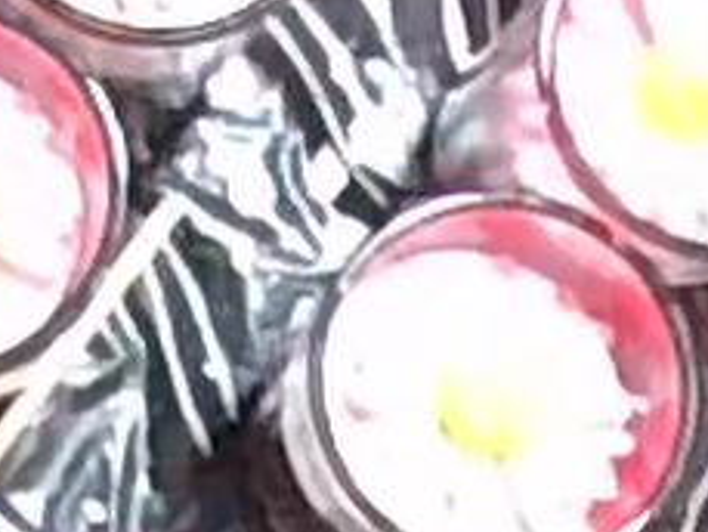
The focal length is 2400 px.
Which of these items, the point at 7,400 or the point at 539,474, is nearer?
the point at 539,474

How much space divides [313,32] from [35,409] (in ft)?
0.34

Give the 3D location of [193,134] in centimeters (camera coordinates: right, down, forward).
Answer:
(-3.5, -2.9, 53.0)

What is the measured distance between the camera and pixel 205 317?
52.3 centimetres

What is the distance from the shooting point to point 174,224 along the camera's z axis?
1.725ft

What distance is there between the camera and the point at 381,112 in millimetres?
537

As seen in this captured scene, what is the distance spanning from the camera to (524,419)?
457 mm

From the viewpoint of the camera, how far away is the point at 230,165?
529 millimetres

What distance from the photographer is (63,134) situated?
45.0 cm

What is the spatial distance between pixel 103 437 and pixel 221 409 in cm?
2.6

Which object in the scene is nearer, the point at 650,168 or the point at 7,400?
the point at 650,168

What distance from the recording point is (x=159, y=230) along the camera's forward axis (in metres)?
0.53

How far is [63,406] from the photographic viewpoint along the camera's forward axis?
1.690 feet

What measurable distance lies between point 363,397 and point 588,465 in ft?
0.14

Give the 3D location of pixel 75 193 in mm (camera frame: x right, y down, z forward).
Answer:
(-52, -14, 449)

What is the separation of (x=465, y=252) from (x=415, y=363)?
25mm

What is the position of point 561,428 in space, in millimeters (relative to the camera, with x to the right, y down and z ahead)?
(39, 31, 459)

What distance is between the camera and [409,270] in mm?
465

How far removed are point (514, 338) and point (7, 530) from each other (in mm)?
119

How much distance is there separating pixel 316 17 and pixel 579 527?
0.466 feet

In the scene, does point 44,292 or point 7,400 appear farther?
point 7,400
